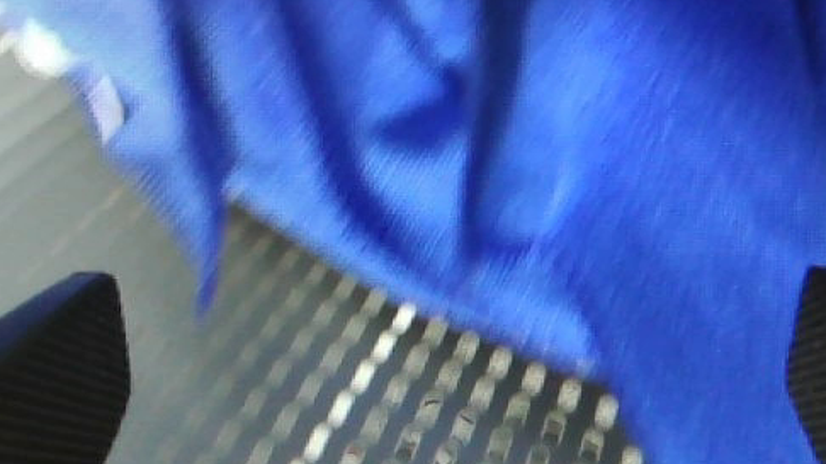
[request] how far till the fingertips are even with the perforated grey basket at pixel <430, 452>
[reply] Around 7.1 cm forward.
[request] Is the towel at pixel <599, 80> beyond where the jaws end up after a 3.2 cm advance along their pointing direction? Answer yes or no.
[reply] yes
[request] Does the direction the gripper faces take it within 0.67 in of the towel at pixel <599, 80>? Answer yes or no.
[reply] no
